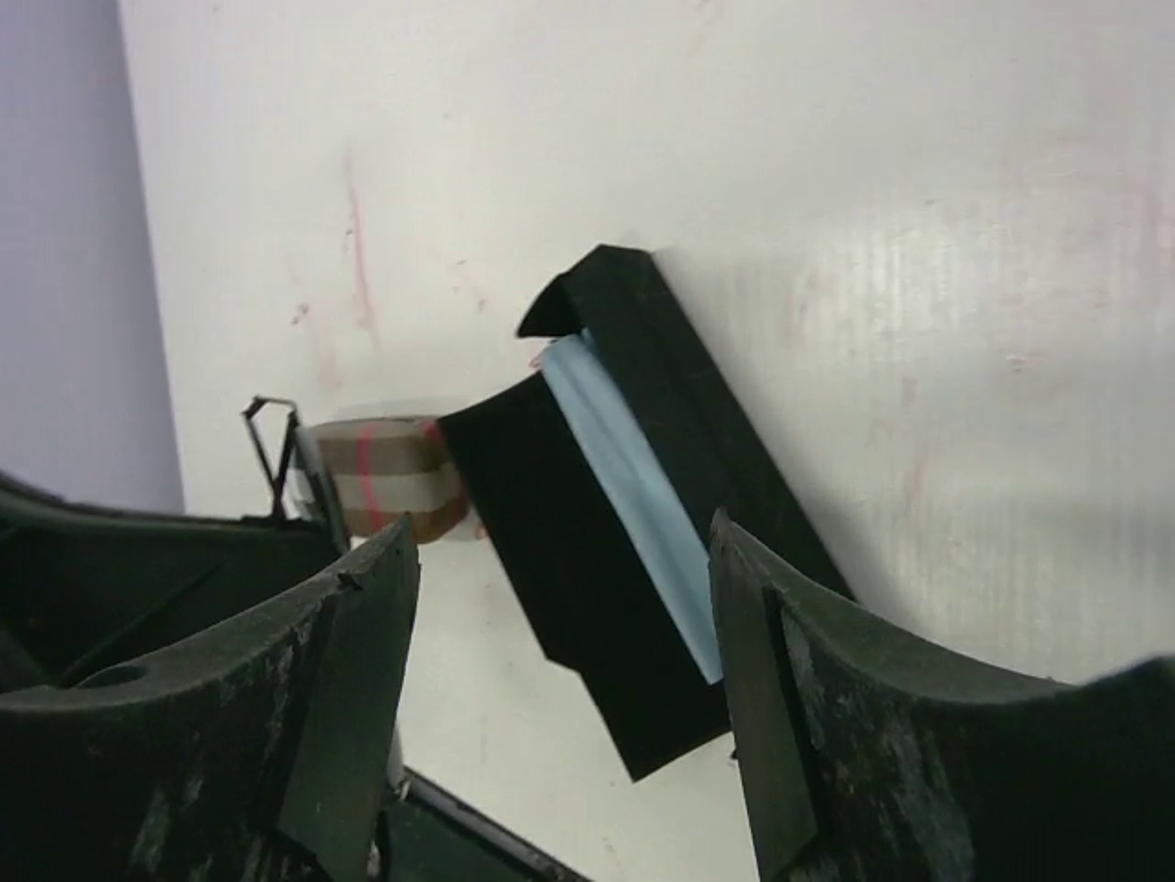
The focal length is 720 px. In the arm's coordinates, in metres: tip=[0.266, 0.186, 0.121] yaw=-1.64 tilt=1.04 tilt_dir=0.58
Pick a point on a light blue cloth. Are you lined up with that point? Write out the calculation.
Light blue cloth: at (614, 445)
Where the gripper would land if it went straight down: (818, 478)
Error right in the picture ≈ -0.074 m
Error up in the picture ≈ 0.006 m
Picture right, in the arm's axes = (cos(yaw), sin(yaw)) = (cos(-1.64), sin(-1.64)) = (-0.069, -0.998)
Picture up, in the arm's axes = (-sin(yaw), cos(yaw)) = (0.998, -0.069)
Move = error right * picture right + error up * picture up = -0.074 * (-0.069, -0.998) + 0.006 * (0.998, -0.069) = (0.011, 0.073) m
Target = tip + move = (0.266, 0.186) + (0.011, 0.073) = (0.277, 0.259) m
Distance to move = sqrt(0.011^2 + 0.073^2) = 0.074 m
Lined up (within 0.02 m)? 0.074 >= 0.02, so no
